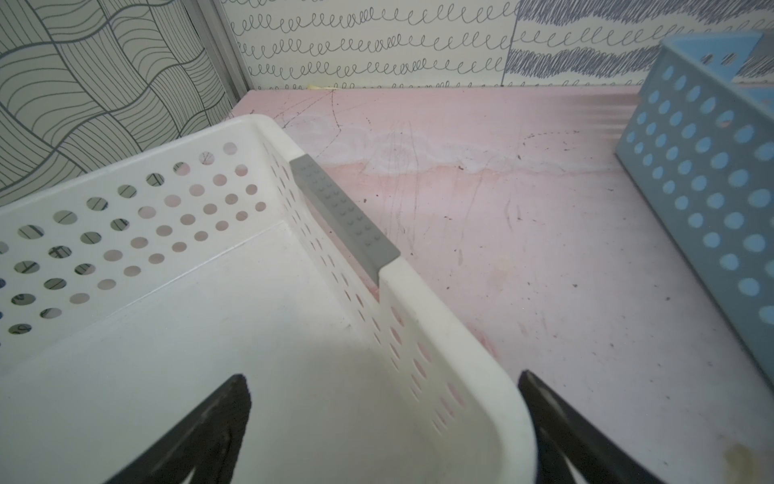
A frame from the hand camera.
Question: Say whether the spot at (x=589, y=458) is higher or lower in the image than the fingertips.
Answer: Lower

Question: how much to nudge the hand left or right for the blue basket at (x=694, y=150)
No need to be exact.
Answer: 20 centimeters to the right

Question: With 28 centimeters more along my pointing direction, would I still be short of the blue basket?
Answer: Nope

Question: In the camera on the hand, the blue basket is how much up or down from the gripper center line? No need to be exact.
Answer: 6 centimeters up

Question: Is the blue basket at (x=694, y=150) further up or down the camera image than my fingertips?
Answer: Up

